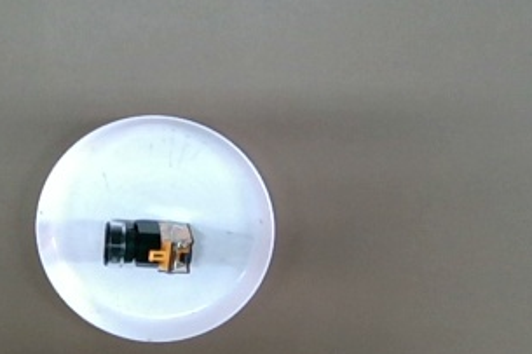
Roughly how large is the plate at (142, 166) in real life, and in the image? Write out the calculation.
Actual size ≈ 18.4 cm
Edge pixels: (37, 228), (272, 228)
Size in pixels = 272 - 37 = 235 px
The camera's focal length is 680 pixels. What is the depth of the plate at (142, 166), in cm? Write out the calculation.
Depth = focal length × actual size / size in pixels = 680 × 18.4 / 235 = 53.2 cm
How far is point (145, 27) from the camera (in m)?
0.499
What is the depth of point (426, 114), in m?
0.521
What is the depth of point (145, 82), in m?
0.511
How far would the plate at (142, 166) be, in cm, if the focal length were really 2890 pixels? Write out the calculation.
Depth = focal length × actual size / size in pixels = 2890 × 18.4 / 235 = 226.3 cm
